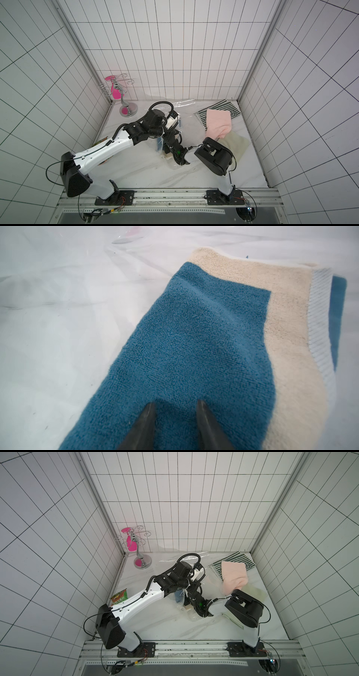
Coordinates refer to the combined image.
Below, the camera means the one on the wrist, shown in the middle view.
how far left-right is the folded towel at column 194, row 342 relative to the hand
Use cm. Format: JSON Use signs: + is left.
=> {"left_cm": -1.6}
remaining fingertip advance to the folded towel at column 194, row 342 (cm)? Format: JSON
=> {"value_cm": 4.2}
